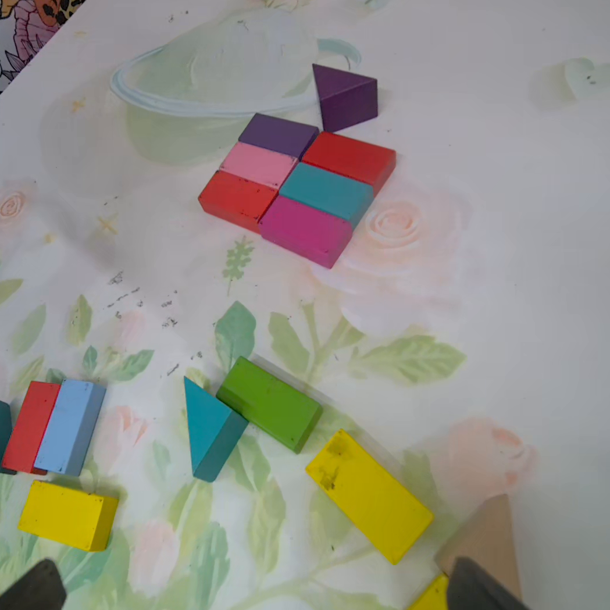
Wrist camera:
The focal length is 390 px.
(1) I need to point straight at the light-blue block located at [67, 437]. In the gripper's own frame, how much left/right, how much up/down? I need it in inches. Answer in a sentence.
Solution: To line the gripper up with the light-blue block located at [67, 437] in its own frame, it should move 5.0 inches to the left and 3.1 inches down.
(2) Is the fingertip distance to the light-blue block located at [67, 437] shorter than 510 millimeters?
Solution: Yes
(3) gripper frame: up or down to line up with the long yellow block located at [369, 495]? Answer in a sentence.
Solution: In the end effector's frame, the vertical direction toward the long yellow block located at [369, 495] is down.
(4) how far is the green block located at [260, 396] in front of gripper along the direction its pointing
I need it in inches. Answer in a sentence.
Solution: Looking down the gripper's axis, the fingertips are behind the green block located at [260, 396] by 5.3 inches.
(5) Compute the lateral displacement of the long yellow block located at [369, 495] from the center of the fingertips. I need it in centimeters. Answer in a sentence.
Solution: For the fingers to line up with the long yellow block located at [369, 495], the hand should shift 5.8 centimeters to the right.
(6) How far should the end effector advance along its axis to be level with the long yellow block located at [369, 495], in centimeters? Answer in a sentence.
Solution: Depth-wise, along the approach, the long yellow block located at [369, 495] lies in front of the fingers by 8.4 centimeters.
